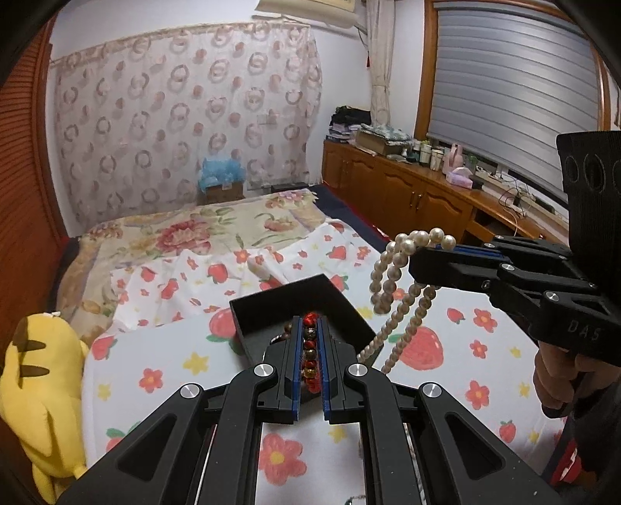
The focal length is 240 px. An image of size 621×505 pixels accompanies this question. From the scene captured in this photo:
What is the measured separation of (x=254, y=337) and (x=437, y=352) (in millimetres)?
254

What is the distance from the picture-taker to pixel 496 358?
26.8 centimetres

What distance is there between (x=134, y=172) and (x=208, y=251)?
1283 millimetres

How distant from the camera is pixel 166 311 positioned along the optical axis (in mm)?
555

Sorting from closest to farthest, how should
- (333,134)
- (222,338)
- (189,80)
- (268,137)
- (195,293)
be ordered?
1. (222,338)
2. (195,293)
3. (189,80)
4. (268,137)
5. (333,134)

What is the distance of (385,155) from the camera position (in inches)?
61.71

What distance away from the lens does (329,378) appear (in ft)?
0.257

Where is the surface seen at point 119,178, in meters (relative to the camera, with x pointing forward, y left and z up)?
(1.356, 1.519, 0.680)

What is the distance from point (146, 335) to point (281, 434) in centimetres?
22.4

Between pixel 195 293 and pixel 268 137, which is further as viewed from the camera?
pixel 268 137

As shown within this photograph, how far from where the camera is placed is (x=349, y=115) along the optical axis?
178.3 cm

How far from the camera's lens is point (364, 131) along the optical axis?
5.169ft

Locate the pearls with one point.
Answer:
(392,287)

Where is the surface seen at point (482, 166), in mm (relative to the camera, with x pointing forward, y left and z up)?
(1294, -1252, 714)

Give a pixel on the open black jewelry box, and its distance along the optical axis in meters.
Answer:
[271,307], 0.296 meters

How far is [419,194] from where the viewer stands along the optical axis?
4.518 feet

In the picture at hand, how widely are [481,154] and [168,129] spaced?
2.344m

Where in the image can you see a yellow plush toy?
(35, 392)

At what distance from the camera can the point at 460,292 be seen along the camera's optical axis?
38.8cm

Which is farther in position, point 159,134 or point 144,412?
point 159,134
